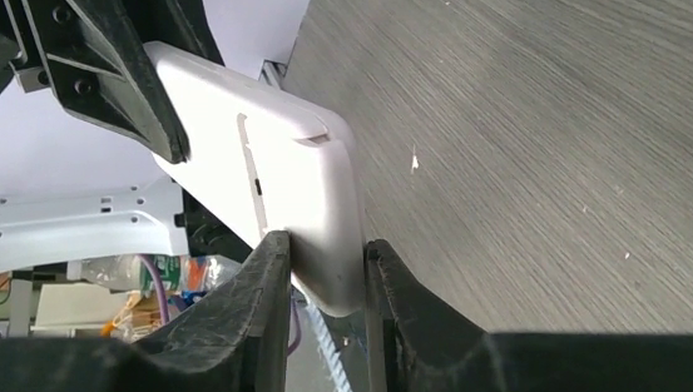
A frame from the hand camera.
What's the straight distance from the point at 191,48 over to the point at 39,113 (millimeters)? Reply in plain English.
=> Straight-line distance, the point at 191,48 to the point at 39,113: 620 mm.
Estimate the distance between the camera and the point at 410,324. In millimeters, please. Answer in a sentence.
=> The distance from the camera to the point at 410,324 comes out to 82 mm.
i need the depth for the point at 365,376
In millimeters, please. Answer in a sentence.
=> The camera depth at the point at 365,376 is 482 mm.
